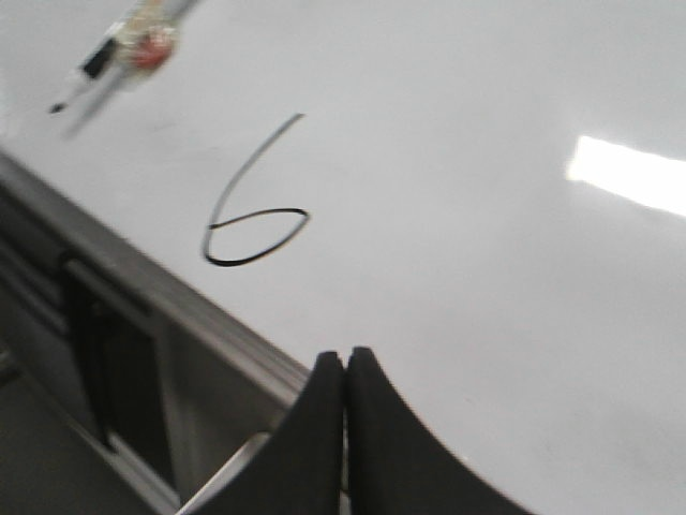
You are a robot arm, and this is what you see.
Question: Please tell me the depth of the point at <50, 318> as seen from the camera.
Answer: Approximately 22.1 inches.

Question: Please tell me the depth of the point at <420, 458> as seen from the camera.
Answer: Approximately 2.8 inches.

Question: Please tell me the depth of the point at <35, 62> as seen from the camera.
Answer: Approximately 15.5 inches.

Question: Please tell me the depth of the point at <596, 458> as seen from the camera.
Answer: Approximately 7.8 inches.

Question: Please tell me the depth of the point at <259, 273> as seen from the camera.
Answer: Approximately 10.5 inches.

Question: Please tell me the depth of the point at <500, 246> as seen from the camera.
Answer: Approximately 9.1 inches.

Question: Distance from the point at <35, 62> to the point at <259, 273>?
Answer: Approximately 10.6 inches.

